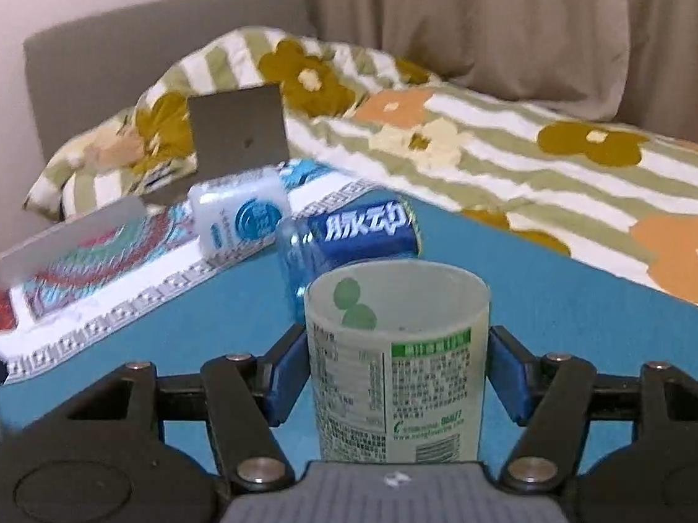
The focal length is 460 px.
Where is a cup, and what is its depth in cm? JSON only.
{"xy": [424, 305], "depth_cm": 13.5}
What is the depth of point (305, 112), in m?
1.261
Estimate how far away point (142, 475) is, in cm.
4.9
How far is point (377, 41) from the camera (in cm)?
164.2
